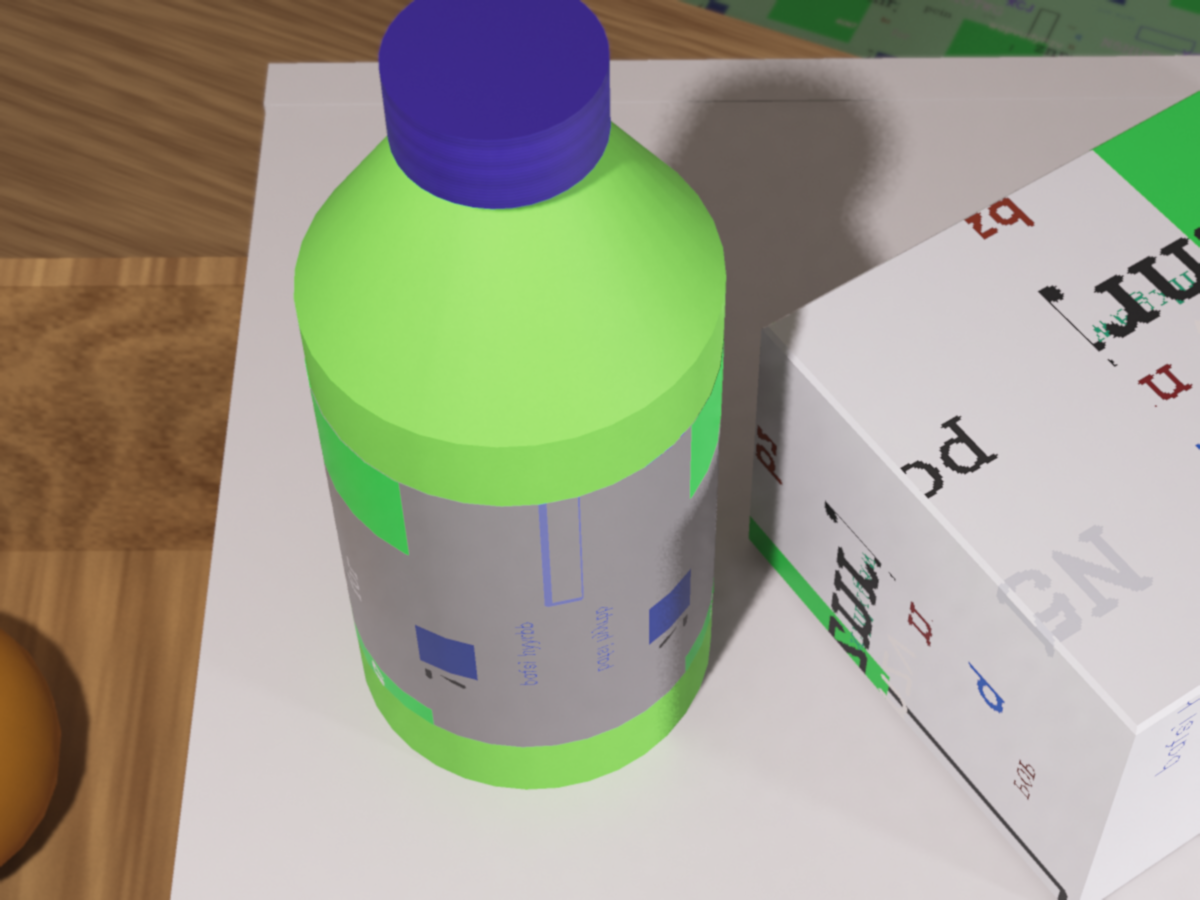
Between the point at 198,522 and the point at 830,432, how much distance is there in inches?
10.21

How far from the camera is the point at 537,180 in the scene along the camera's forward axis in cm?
30.5

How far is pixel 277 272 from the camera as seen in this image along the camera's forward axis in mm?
472

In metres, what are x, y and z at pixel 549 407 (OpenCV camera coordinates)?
(-0.007, -0.006, 0.321)

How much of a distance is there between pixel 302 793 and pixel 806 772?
0.086 m

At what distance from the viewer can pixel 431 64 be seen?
0.305 m

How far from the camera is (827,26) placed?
1976 mm

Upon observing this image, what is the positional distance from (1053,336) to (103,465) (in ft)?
0.911

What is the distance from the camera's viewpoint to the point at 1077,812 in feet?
1.200

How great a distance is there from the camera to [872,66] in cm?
50.2

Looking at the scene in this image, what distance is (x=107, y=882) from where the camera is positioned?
55.2 cm

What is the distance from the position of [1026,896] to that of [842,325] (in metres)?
0.099

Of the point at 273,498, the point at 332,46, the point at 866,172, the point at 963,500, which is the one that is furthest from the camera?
the point at 332,46

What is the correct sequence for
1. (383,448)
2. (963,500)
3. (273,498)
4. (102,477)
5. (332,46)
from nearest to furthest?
(383,448)
(963,500)
(273,498)
(102,477)
(332,46)

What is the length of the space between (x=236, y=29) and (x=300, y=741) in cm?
59.3

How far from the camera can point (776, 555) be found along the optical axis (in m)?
0.423

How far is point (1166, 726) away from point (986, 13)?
5.599ft

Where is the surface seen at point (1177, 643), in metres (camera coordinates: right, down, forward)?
(0.084, 0.028, 0.345)

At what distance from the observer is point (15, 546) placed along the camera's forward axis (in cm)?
60.6

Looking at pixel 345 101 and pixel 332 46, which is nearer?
pixel 345 101

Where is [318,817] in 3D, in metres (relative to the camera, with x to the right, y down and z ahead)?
(-0.048, 0.062, 0.400)

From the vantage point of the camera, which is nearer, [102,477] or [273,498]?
[273,498]
